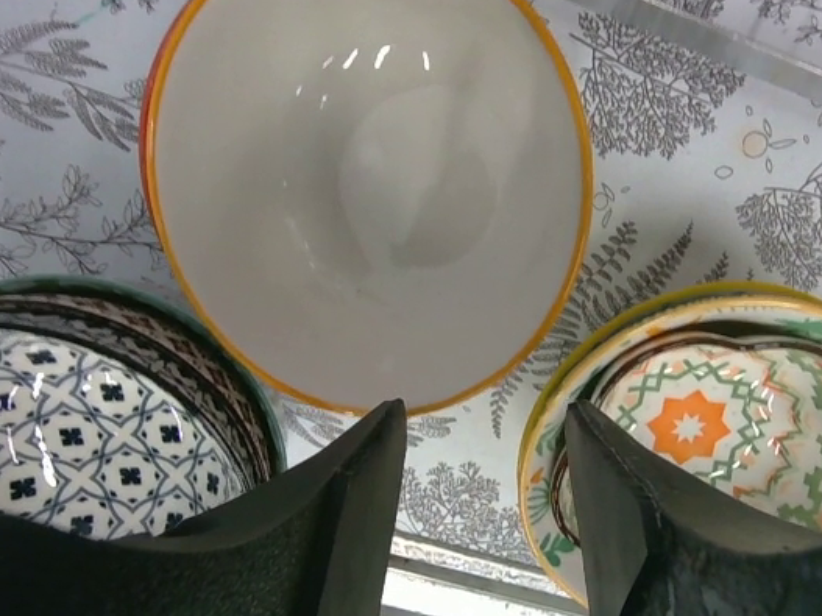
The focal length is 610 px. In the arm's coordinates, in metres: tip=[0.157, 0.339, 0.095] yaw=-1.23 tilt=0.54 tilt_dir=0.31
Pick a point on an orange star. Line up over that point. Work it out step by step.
Orange star: at (671, 428)
Going straight down, the gripper lands at: (485, 385)
Gap right in the picture ≈ 0.066 m
Gap up in the picture ≈ -0.035 m
Picture right, in the arm's axes = (cos(yaw), sin(yaw)) = (cos(-1.23), sin(-1.23)) = (0.334, -0.942)
Picture up, in the arm's axes = (-sin(yaw), cos(yaw)) = (0.942, 0.334)
Move = gap right * picture right + gap up * picture up = 0.066 * (0.334, -0.942) + (-0.035) * (0.942, 0.334) = (-0.011, -0.074) m
Goal = tip + move = (0.157, 0.339) + (-0.011, -0.074) = (0.146, 0.265) m
Distance to move = sqrt((-0.011)^2 + (-0.074)^2) = 0.075 m
Lined up before the move (within 0.02 m)? 0.075 >= 0.02, so no
